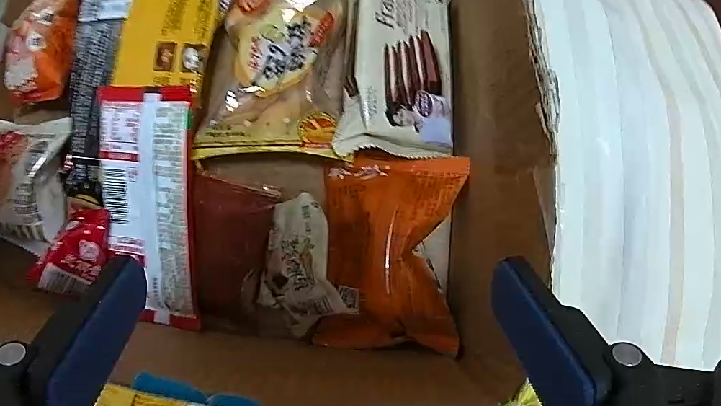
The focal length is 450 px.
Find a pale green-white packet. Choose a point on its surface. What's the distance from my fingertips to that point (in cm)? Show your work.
Where the fingertips would meet: pixel (322, 260), depth ≈ 12.9 cm
Pale green-white packet: pixel (299, 266), depth ≈ 21.0 cm
Forward = object depth − fingertip depth = 21.0 − 12.9 = 8.1 cm
Right of the fingertips ≈ -1.0 cm
Down from the fingertips ≈ 2.6 cm
Total distance = √(forward² + right² + down²) = √(8.1² + (-1.0)² + 2.6²) = 8.6 cm
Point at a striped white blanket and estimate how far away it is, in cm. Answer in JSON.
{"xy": [645, 115], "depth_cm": 21.1}
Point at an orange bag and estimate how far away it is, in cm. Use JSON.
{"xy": [392, 244], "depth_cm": 20.1}
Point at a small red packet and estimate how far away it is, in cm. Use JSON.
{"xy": [72, 248], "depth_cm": 22.3}
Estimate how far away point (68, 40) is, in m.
0.249
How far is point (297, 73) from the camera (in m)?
0.221
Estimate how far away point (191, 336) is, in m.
0.198
